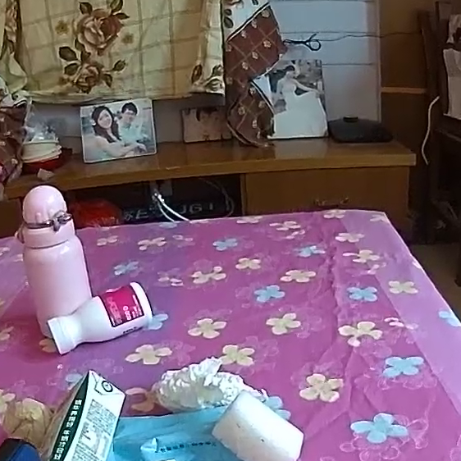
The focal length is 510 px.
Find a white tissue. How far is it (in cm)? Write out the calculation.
Pixel: (201, 385)
Endpoints: (158, 400), (238, 375)
Apparent size = sqrt((238 - 158)^2 + (400 - 375)^2) = 84 px
True size ≈ 7.2 cm
Depth = focal length * true size / apparent size = 510 * 7.2 / 84 = 43.7 cm
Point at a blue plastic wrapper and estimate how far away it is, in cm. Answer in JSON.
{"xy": [147, 444], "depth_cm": 35.6}
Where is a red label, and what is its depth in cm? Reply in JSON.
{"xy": [119, 303], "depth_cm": 52.8}
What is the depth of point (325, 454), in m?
0.38
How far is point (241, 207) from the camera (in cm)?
161.3
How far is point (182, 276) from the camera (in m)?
0.68
